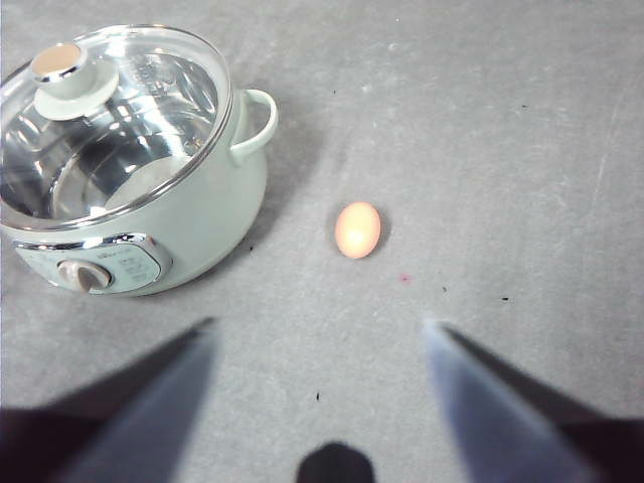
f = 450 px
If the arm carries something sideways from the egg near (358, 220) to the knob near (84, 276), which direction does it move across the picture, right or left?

left

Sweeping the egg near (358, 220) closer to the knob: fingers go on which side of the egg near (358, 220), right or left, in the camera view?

right

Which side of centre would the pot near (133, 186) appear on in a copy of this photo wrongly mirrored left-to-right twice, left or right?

left

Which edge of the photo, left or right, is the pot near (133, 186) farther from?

right

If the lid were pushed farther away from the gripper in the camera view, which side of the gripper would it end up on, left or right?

left

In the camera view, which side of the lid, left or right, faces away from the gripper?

left

